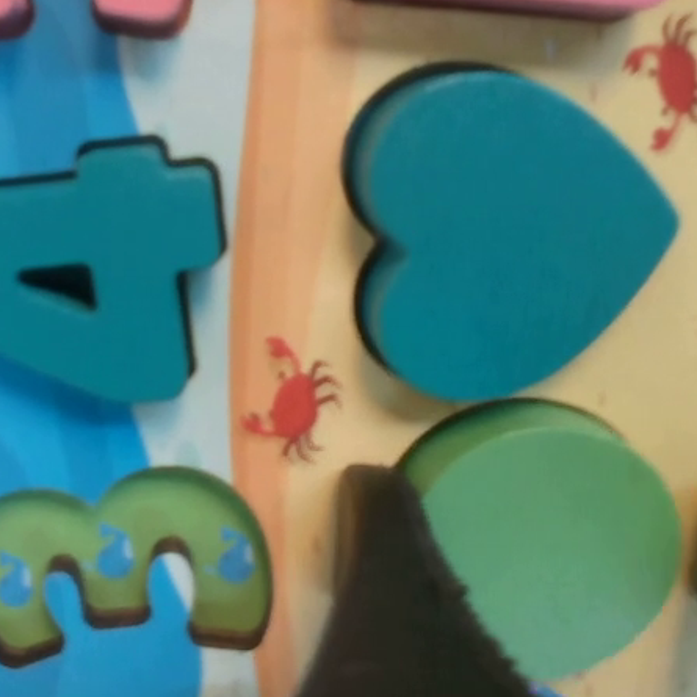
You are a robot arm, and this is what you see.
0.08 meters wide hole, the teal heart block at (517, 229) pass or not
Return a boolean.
true
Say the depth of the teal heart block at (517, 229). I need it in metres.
around 0.102 meters
